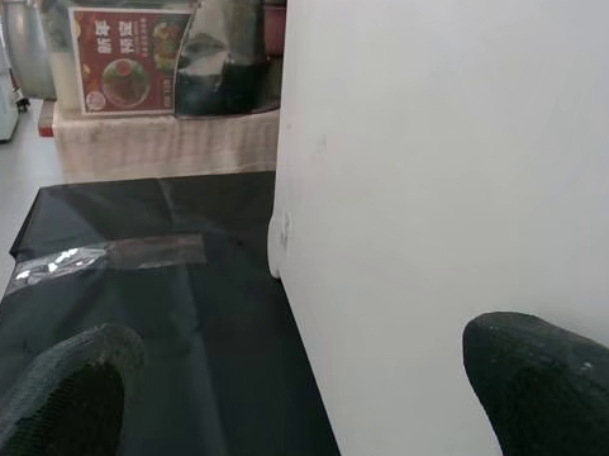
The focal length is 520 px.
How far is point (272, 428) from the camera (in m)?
0.326
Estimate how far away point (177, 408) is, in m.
0.340
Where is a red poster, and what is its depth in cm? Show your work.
Position in the image: (127, 48)
Edge pixels: (128, 112), (131, 9)
Size in the image = sqrt((131 - 128)^2 + (112 - 9)^2) = 103 px
Real size ≈ 19.1 cm
Distance from the camera = focal length * real size / size in the image = 520 * 19.1 / 103 = 96.4 cm
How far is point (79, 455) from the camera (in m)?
0.071
